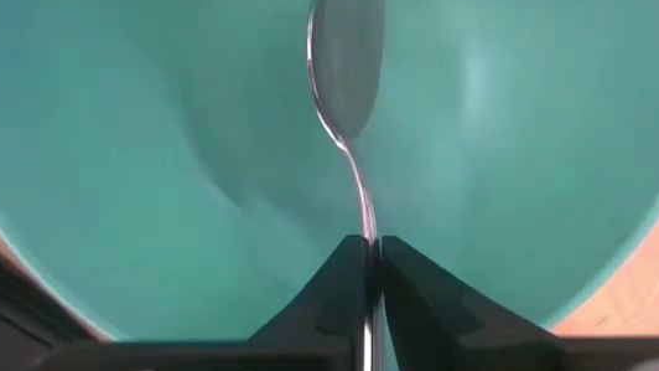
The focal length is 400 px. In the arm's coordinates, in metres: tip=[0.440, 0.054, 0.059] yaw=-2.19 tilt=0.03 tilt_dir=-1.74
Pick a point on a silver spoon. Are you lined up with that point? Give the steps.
Silver spoon: at (346, 13)
Where the gripper would land: (359, 194)
Offset right in the image ≈ -0.006 m
Offset up in the image ≈ 0.067 m
Image right, in the arm's axes = (cos(yaw), sin(yaw)) = (cos(-2.19), sin(-2.19)) = (-0.580, -0.814)
Image up, in the arm's axes = (-sin(yaw), cos(yaw)) = (0.814, -0.580)
Move = offset right × image right + offset up × image up = -0.006 × (-0.580, -0.814) + 0.067 × (0.814, -0.580) = (0.058, -0.034) m
New position = tip + move = (0.440, 0.054) + (0.058, -0.034) = (0.498, 0.020) m
Length of the move = √(0.058² + (-0.034)²) = 0.067 m
Lined up (within 0.02 m)? 0.067 ≥ 0.02, so no
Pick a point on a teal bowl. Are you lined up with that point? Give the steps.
Teal bowl: at (151, 163)
Where the gripper would land: (359, 194)
Offset right in the image ≈ -0.074 m
Offset up in the image ≈ 0.017 m
Image right, in the arm's axes = (cos(yaw), sin(yaw)) = (cos(-2.19), sin(-2.19)) = (-0.580, -0.814)
Image up, in the arm's axes = (-sin(yaw), cos(yaw)) = (0.814, -0.580)
Move = offset right × image right + offset up × image up = -0.074 × (-0.580, -0.814) + 0.017 × (0.814, -0.580) = (0.057, 0.050) m
New position = tip + move = (0.440, 0.054) + (0.057, 0.050) = (0.497, 0.104) m
Length of the move = √(0.057² + 0.050²) = 0.076 m
Lined up (within 0.02 m)? 0.076 ≥ 0.02, so no
